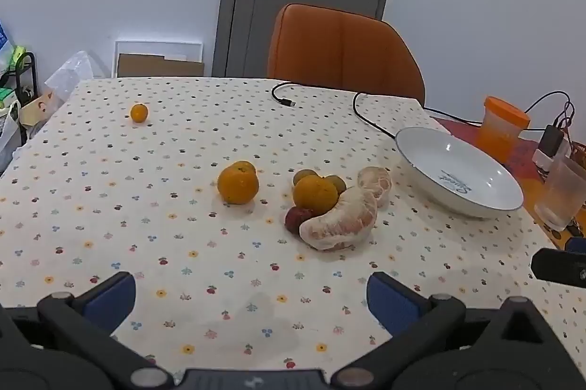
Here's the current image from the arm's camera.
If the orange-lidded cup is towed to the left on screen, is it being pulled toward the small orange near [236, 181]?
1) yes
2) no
1)
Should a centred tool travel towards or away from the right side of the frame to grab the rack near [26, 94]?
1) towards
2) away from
2)
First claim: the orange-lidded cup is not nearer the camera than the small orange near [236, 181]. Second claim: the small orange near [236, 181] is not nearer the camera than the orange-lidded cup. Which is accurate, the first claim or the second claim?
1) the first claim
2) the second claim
1)
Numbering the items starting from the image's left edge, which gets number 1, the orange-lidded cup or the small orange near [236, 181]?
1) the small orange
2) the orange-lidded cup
1)
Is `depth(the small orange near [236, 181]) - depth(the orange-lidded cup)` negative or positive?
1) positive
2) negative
2)
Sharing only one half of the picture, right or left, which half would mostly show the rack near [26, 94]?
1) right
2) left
2)
